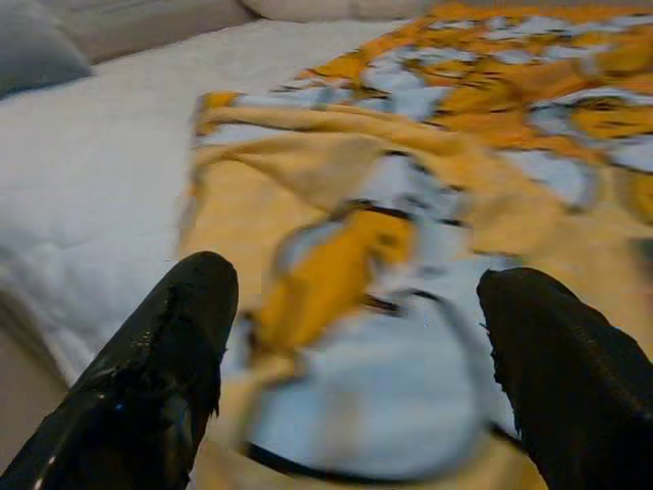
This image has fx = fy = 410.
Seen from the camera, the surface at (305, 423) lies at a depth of 19.0 cm.
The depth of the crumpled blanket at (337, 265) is 27.9 cm.
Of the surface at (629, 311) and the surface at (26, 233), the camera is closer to the surface at (629, 311).
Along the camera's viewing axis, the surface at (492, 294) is 10.1 cm out.
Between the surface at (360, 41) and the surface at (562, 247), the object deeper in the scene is the surface at (360, 41).
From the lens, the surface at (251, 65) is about 96.7 cm away.
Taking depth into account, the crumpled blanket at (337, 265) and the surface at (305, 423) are 11.3 cm apart.
